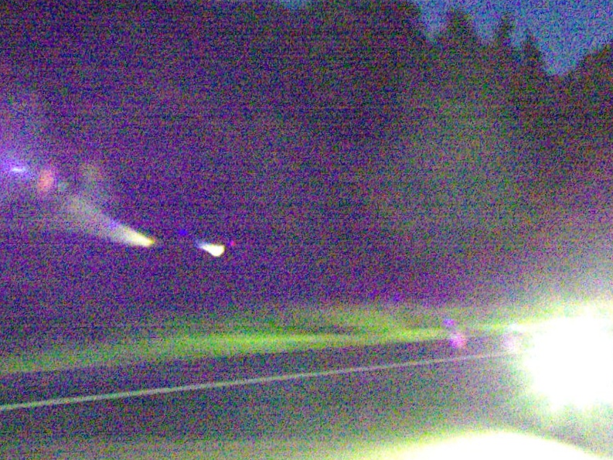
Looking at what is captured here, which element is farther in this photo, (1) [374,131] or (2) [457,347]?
(1) [374,131]

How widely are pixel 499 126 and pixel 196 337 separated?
94.4 feet

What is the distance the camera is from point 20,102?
2006 cm

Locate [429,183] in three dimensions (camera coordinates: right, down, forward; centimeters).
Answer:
(482, -173, 3004)

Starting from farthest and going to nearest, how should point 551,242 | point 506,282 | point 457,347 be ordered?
1. point 551,242
2. point 506,282
3. point 457,347

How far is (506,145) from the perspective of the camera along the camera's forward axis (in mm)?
44708

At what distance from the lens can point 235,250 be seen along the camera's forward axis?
20.7m

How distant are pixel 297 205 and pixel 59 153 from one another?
7200 millimetres

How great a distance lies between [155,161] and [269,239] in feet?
12.3

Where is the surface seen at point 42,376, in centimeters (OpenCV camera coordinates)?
(-378, 201, 1093)

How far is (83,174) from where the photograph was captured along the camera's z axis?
63.9 feet

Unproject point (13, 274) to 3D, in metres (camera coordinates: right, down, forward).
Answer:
(-6.14, 0.90, 16.13)

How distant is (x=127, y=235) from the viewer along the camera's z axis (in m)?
19.4

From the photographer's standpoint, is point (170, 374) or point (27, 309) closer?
point (170, 374)

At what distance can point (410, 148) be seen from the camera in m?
32.4

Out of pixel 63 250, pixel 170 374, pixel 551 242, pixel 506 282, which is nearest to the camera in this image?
pixel 170 374

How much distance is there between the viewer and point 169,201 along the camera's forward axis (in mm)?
21390

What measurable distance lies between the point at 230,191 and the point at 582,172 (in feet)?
78.6

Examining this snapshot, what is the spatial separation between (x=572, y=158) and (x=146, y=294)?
106ft

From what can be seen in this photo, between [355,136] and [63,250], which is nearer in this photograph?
[63,250]

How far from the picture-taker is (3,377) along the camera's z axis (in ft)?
35.0

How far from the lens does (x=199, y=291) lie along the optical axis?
1855 cm

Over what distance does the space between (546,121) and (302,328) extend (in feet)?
102
